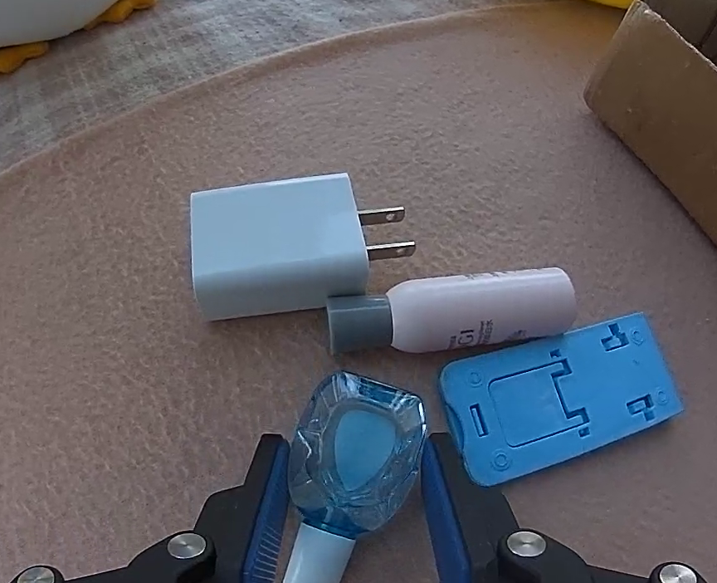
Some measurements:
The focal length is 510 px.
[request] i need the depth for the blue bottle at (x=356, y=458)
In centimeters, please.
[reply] 11.2
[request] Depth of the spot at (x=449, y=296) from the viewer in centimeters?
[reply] 13.4
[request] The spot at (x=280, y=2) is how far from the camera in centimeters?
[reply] 23.2
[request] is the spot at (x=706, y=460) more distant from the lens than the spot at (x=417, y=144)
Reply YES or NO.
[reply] NO
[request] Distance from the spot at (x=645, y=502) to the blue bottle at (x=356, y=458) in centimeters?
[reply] 9.2
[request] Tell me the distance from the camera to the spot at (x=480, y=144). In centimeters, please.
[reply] 19.0
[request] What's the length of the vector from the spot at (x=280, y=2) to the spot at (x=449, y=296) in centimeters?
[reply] 19.1
